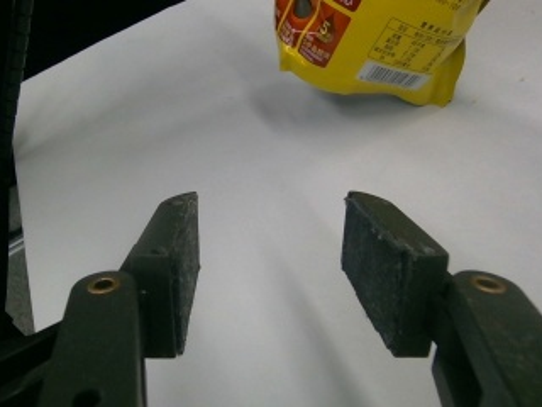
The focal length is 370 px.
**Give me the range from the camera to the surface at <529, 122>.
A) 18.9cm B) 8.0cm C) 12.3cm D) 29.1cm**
A

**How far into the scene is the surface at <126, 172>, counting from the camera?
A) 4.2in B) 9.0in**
B

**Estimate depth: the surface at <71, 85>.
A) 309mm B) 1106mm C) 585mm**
A

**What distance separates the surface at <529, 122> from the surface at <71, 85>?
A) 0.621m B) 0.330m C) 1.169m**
B

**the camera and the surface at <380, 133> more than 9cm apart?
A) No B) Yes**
B

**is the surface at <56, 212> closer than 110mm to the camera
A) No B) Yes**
A

